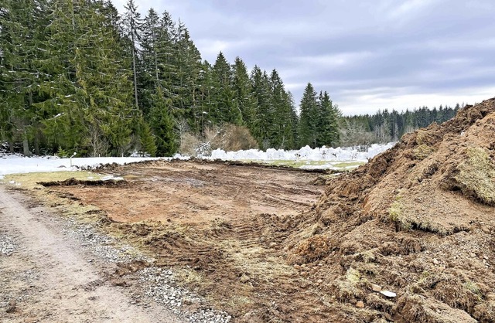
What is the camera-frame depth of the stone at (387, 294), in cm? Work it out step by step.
Opposite edges: (380, 291), (396, 296)
Actual size across the line of sight ~ 18.8 cm
Size in the image = sqrt((396 - 380)**2 + (296 - 291)**2) = 17 px
Focal length ~ 310 px
Distance = focal length * actual size / size in the image = 310 * 18.8 / 17 = 342.8 cm
